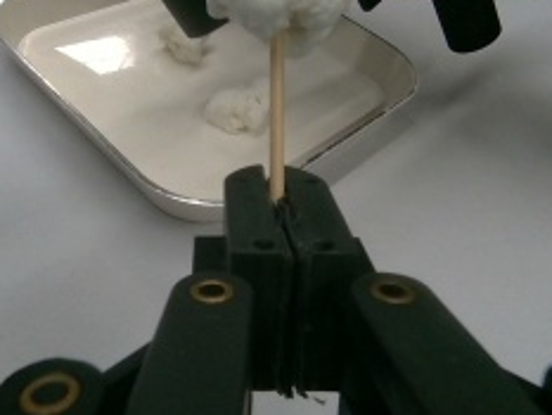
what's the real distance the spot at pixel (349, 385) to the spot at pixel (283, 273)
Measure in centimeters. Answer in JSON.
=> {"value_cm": 1.8}
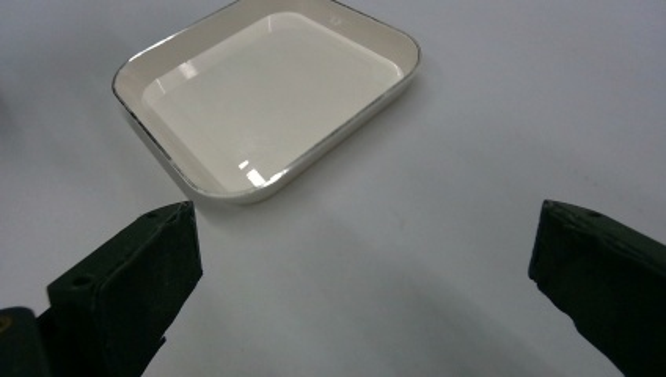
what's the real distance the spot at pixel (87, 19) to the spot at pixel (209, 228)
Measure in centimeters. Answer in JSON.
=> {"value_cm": 26.5}
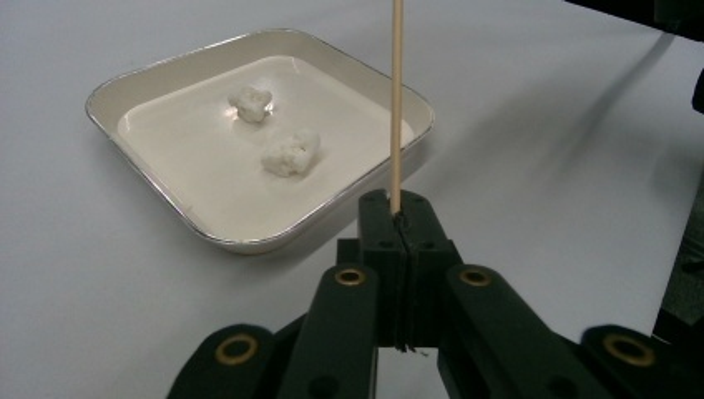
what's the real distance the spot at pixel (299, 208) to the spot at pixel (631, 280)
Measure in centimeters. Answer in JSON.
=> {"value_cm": 15.8}
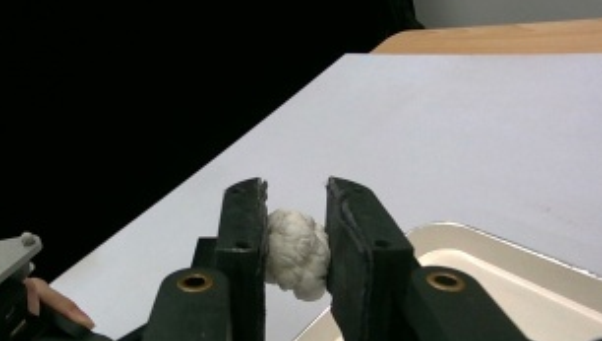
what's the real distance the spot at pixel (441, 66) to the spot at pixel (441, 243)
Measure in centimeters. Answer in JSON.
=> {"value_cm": 26.2}
